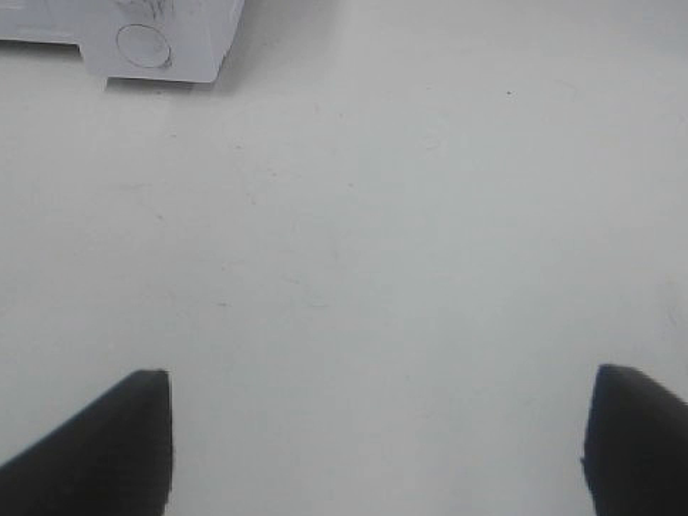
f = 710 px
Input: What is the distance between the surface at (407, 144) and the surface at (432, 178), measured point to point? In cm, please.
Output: 3.8 centimetres
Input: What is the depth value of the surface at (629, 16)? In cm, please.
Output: 60.6 centimetres
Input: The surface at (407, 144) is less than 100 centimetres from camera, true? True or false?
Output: True
